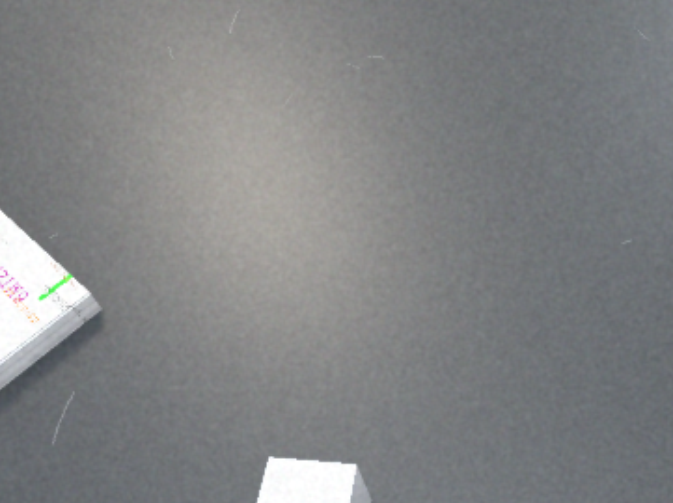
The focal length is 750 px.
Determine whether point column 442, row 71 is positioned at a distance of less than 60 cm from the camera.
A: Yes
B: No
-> A
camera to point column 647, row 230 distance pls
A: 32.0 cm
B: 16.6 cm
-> A
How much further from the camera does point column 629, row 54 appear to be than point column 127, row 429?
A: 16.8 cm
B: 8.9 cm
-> B
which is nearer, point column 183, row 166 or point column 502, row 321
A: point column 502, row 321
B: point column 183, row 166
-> A
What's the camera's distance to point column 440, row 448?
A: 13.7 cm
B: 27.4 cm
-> B
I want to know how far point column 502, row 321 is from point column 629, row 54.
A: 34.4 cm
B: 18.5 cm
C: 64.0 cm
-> B
